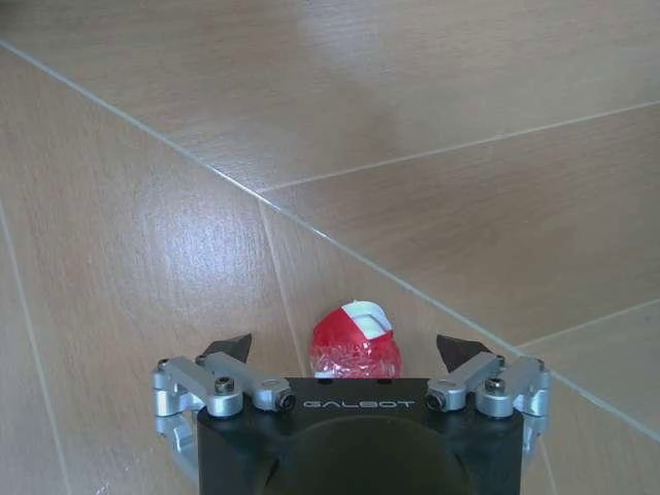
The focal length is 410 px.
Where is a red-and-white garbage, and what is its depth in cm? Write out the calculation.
Pixel: (355, 342)
Opposite edges: (312, 339), (395, 339)
Apparent size = 395 - 312 = 83 px
Actual size: about 4.7 cm
Depth = focal length * actual size / apparent size = 410 * 4.7 / 83 = 23.2 cm
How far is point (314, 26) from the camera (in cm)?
26.4
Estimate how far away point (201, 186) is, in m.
0.247
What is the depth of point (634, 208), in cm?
29.1
